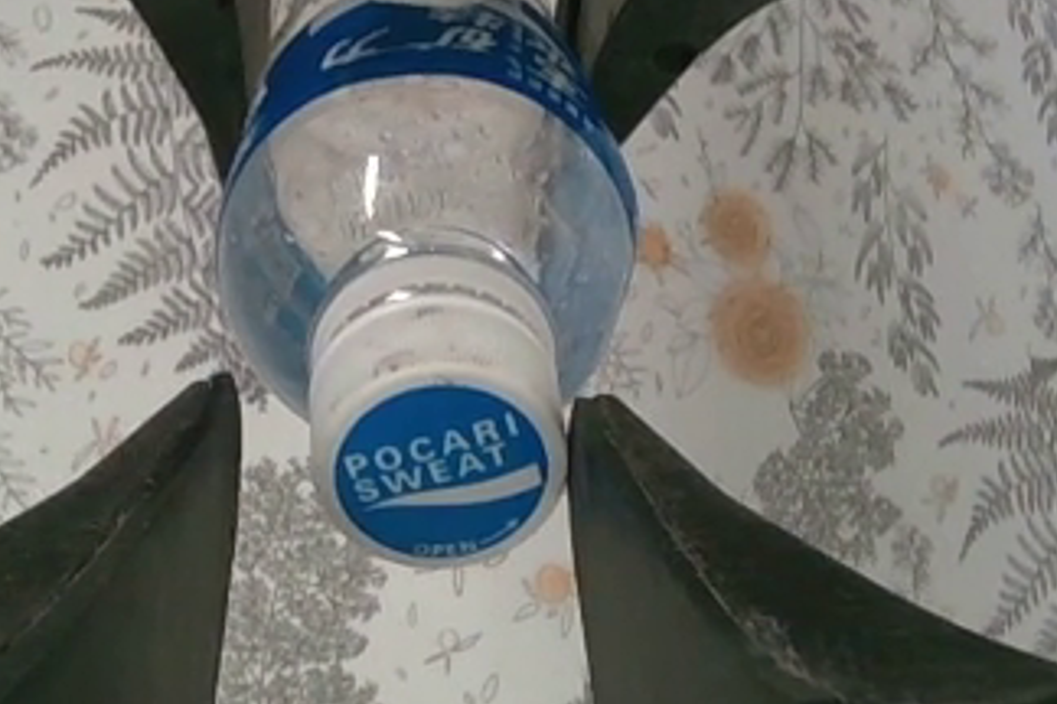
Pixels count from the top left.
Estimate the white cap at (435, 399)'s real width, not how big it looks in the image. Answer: 2.8 centimeters
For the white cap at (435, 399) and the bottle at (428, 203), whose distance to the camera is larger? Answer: The bottle
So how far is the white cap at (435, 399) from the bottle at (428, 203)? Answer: 3.5 centimeters
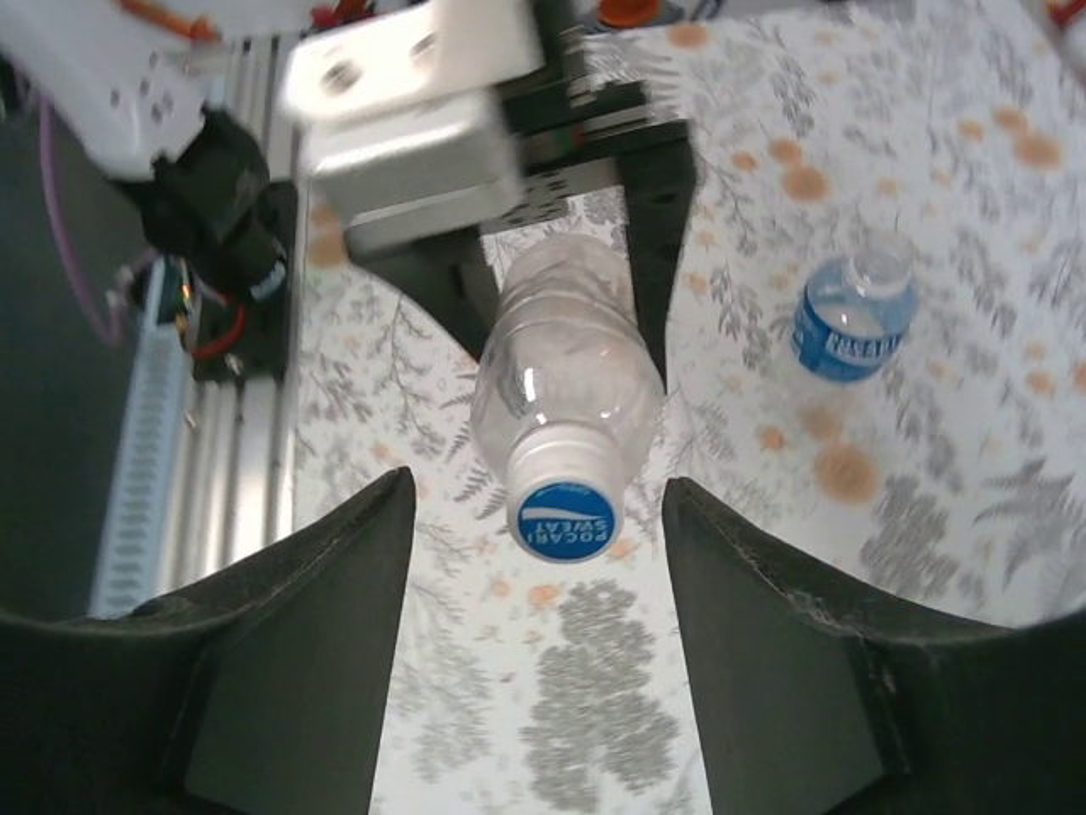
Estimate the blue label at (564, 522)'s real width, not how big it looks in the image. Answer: 2.4 centimeters
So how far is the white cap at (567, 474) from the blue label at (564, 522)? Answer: 1.3 centimeters
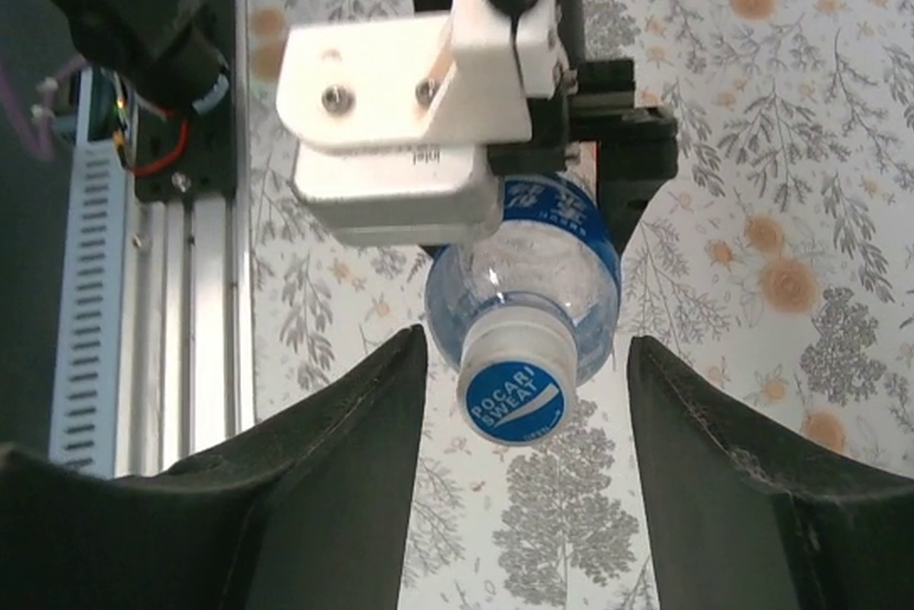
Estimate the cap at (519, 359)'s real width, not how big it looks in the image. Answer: 2.9 centimeters
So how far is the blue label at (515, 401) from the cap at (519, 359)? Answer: 1.2 centimeters
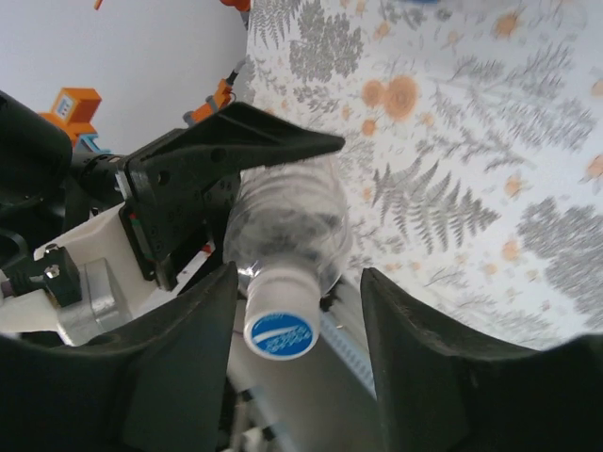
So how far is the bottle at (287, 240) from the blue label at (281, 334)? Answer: 4.5 centimeters
